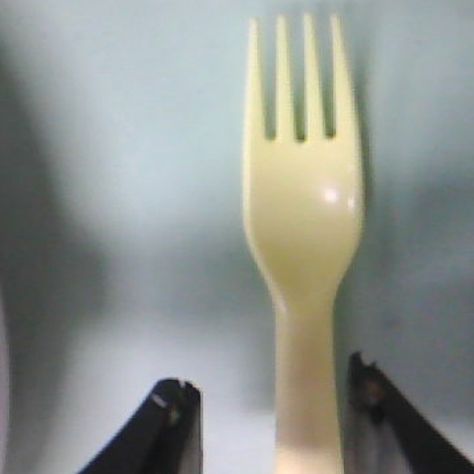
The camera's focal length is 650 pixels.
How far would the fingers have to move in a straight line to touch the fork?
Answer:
43 millimetres
